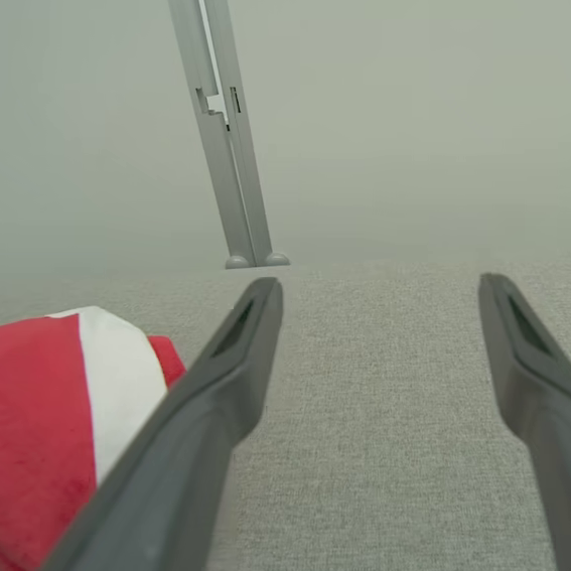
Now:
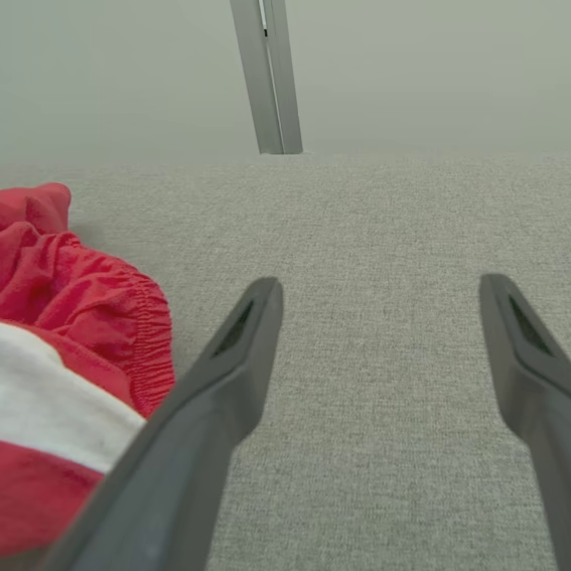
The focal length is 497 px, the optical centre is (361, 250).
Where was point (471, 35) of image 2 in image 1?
[423, 140]
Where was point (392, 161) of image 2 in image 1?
[351, 273]
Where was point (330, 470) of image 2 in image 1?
out of view
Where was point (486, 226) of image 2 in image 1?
[438, 342]
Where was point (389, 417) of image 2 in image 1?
[343, 567]
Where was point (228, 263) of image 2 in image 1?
hidden
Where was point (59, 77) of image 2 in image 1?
[32, 195]
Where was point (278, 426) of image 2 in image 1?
out of view
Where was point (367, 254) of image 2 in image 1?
[324, 381]
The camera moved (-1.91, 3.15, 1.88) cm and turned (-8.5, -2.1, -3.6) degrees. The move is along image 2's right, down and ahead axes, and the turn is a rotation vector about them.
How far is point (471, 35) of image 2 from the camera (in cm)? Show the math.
In image 1: (423, 140)
Lens distortion: small
With the camera's turn undone = (423, 140) rotated by (8.5, 2.1, 3.6) degrees = (454, 64)
Shift in y = 64 − 35 = 29 px
Pixels from centre = 64 − 250 = -186 px
Depth = (focal length × move down − pixels from centre × move ahead) ÷ shift = (497 × 3.15 − (-186) × 1.88) ÷ 29 = (1565.55 − (-349.68)) ÷ 29 = 1915.23 ÷ 29 = 66.0 cm
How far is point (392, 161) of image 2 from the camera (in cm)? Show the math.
In image 1: (351, 273)
Lens distortion: small
With the camera's turn undone = (351, 273) rotated by (8.5, 2.1, 3.6) degrees = (370, 199)
Shift in y = 199 − 161 = 38 px
Pixels from centre = 199 − 250 = -51 px
Depth = (focal length × move down − pixels from centre × move ahead) ÷ shift = (497 × 3.15 − (-51) × 1.88) ÷ 38 = (1565.55 − (-95.88)) ÷ 38 = 1661.43 ÷ 38 = 43.7 cm
